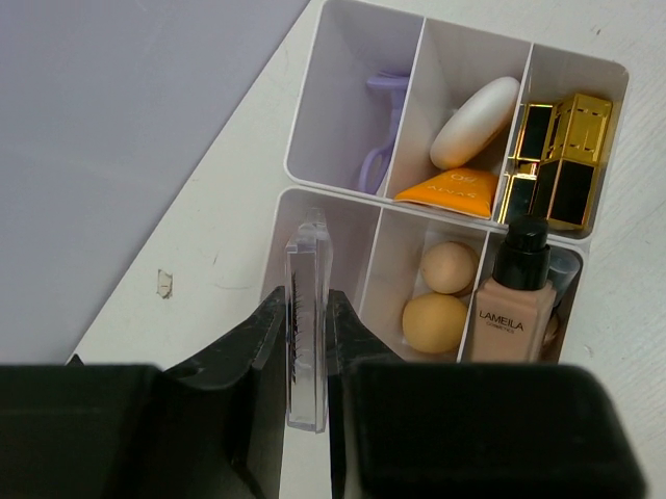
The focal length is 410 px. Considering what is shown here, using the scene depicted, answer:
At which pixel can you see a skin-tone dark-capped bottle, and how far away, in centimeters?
(515,301), 18.7 centimeters

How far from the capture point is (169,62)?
314mm

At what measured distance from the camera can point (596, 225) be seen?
0.202m

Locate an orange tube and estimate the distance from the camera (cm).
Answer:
[450,190], 20.3 cm

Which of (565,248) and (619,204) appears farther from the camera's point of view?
(619,204)

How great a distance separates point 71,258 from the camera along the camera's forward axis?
0.380m

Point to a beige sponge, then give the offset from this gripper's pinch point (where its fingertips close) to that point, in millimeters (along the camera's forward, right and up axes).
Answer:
[449, 267], offset (100, 81, 8)

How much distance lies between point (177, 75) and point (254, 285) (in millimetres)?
187

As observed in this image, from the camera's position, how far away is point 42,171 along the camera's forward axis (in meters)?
0.303

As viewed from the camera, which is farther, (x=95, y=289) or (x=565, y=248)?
(x=95, y=289)

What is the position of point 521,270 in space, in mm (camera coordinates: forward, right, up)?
(186, 90, -8)

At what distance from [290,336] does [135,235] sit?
1.157 feet

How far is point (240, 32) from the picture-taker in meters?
0.340

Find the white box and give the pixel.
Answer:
(343, 192)

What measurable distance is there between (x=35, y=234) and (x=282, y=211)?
25.5 cm

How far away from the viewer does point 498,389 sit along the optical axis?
1.28 inches

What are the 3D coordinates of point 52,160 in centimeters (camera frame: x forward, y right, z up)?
(30.3, -20.4, 7.0)

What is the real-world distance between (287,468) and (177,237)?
0.797ft

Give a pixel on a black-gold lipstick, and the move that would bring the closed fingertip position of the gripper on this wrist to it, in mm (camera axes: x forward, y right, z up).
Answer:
(557, 156), offset (83, 139, 72)

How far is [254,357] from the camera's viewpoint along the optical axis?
0.086 m

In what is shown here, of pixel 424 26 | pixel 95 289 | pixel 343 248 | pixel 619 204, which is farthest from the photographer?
pixel 95 289

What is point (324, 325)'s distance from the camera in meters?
0.113
